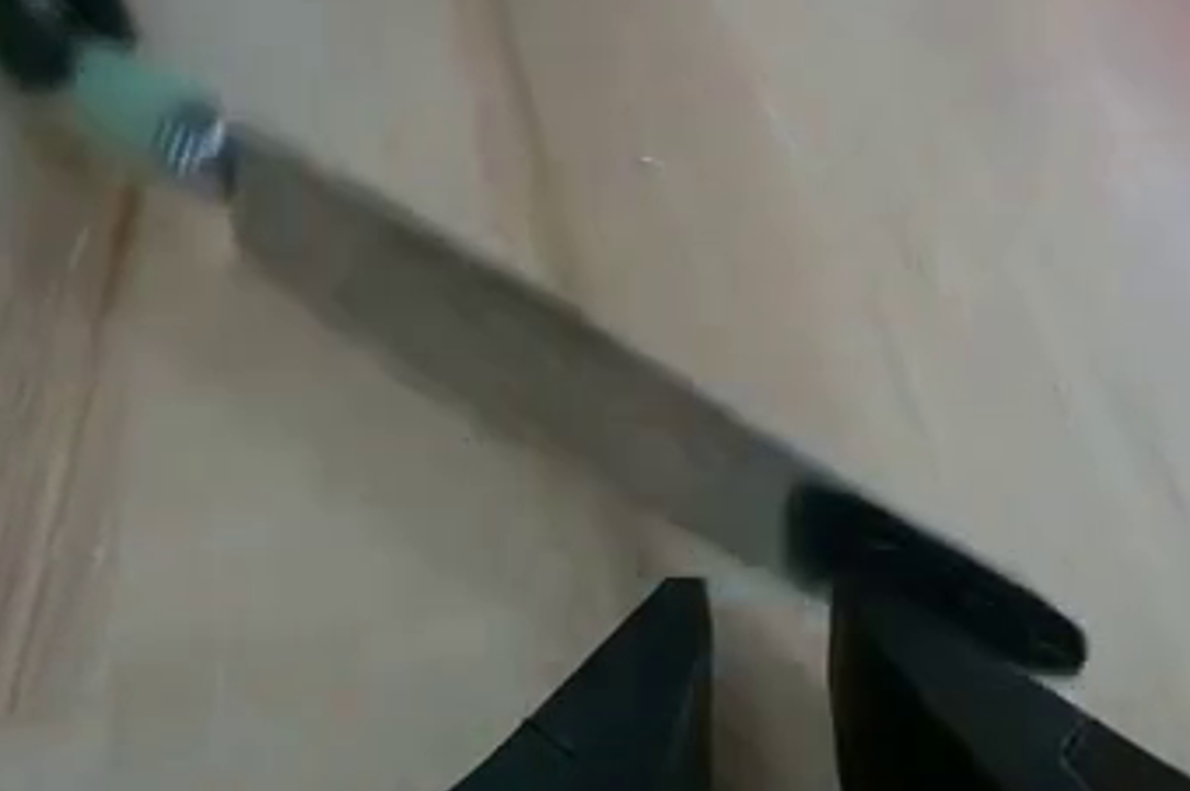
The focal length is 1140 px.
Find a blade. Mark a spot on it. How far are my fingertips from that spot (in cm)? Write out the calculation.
Where the fingertips would meet: pixel (790, 640), depth ≈ 10.9 cm
Blade: pixel (502, 348), depth ≈ 13.7 cm
Forward = object depth - fingertip depth = 13.7 - 10.9 = 2.8 cm
Right of the fingertips ≈ -3.2 cm
Down from the fingertips ≈ -3.0 cm
Total distance = √(forward² + right² + down²) = √(2.8² + (-3.2)² + (-3.0)²) = 5.2 cm
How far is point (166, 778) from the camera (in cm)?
11.1
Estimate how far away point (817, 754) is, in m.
0.109
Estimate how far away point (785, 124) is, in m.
0.161
